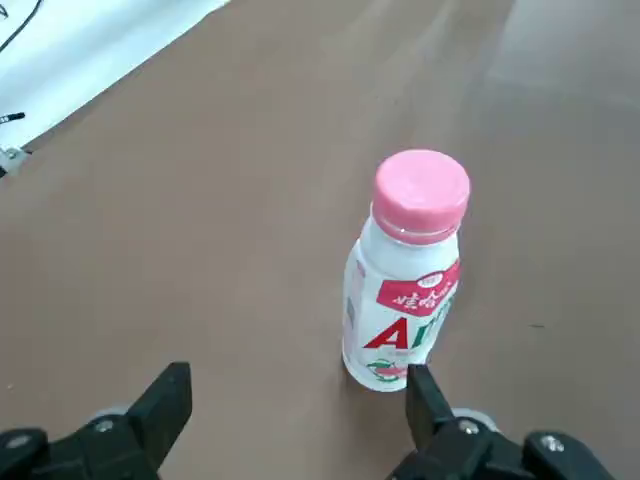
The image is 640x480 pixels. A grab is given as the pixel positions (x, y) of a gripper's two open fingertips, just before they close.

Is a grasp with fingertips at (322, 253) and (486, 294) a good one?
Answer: No

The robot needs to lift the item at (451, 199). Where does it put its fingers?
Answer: [[343, 227], [477, 255]]

